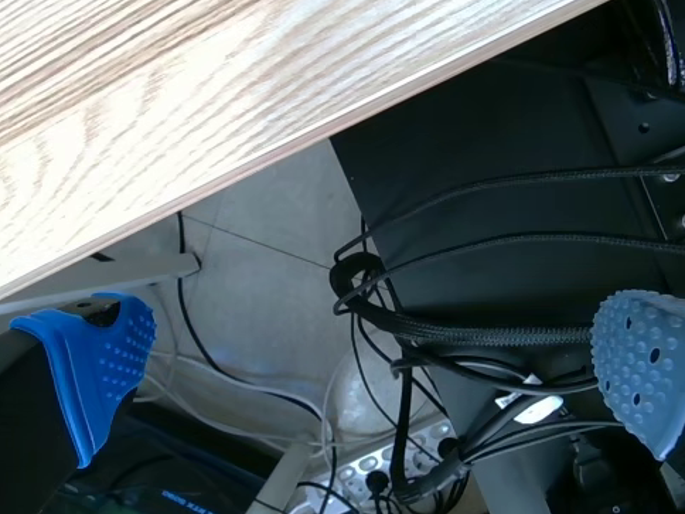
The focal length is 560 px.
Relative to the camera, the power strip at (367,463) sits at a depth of 0.802 meters.
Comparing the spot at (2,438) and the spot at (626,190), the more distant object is the spot at (626,190).
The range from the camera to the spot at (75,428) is 0.088 meters.
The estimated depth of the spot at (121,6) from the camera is 0.154 meters.
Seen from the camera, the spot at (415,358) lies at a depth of 0.374 meters.
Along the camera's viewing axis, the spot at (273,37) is 0.149 meters out.
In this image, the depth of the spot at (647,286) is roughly 0.343 meters.
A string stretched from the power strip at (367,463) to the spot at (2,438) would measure 0.786 meters.
